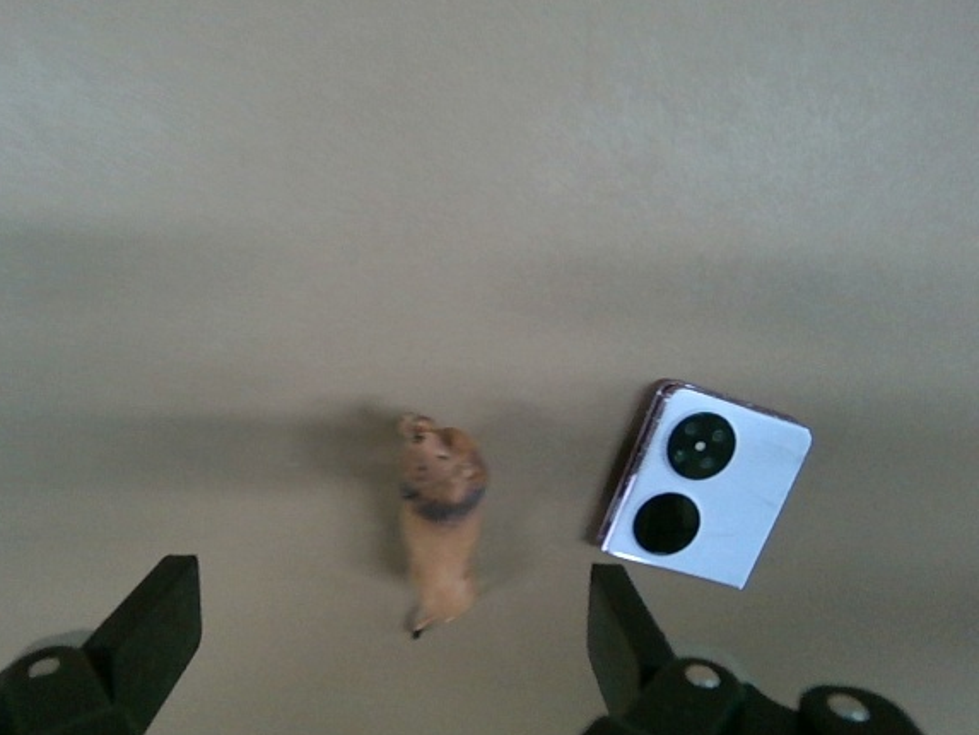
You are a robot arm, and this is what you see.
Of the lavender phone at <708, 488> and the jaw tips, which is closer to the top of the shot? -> The lavender phone at <708, 488> is nearer the top of the shot than the jaw tips.
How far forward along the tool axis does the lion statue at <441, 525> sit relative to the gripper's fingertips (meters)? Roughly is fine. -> 0.08 meters from the fingertips.
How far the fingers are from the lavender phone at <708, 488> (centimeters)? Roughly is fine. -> Close to 19 centimeters.
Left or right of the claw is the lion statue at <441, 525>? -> Right!
